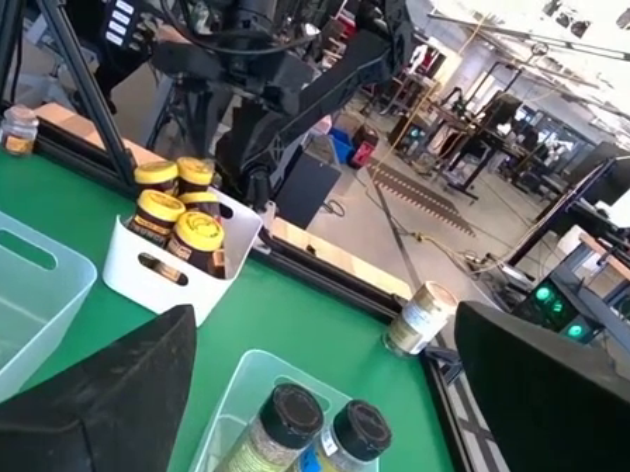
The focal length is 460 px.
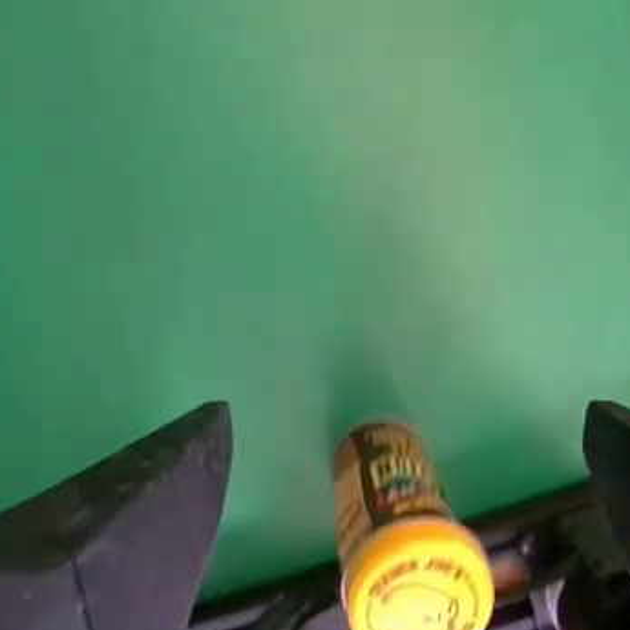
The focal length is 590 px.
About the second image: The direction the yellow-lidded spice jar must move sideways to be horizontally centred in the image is left.
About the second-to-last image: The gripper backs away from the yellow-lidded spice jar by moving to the right.
